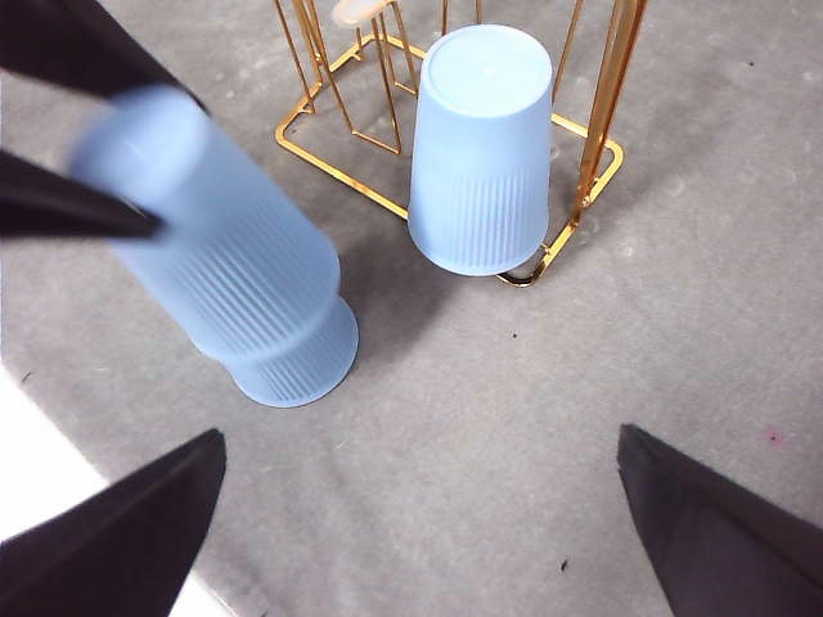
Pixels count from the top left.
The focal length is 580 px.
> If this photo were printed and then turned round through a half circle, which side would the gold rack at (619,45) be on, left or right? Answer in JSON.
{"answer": "left"}
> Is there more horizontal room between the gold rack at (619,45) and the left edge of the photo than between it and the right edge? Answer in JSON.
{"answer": "yes"}
